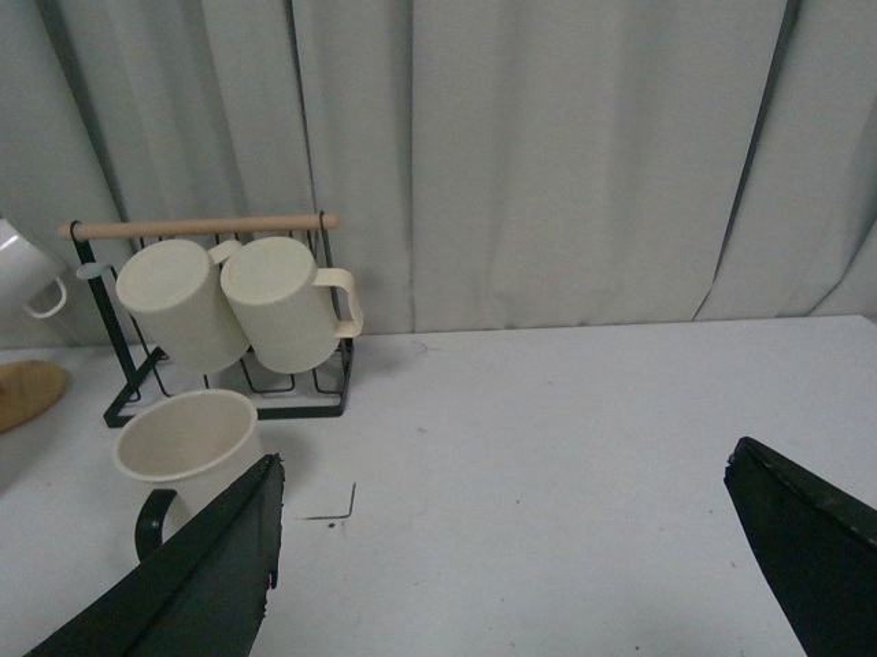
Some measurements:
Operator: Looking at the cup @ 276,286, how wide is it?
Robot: 96 millimetres
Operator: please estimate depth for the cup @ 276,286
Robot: 425 millimetres
